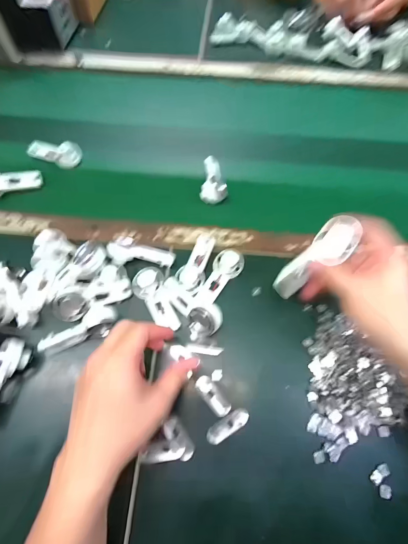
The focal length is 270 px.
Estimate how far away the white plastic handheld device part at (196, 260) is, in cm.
38.9
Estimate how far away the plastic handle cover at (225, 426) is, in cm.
31.5
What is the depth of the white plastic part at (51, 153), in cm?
48.0
